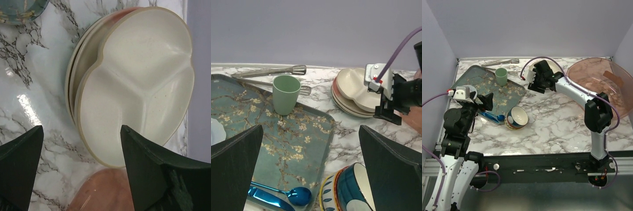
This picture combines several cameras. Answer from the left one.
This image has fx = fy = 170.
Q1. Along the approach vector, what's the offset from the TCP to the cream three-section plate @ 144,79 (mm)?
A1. About 101 mm

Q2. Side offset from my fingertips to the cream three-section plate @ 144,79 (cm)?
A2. Right: 8.5 cm

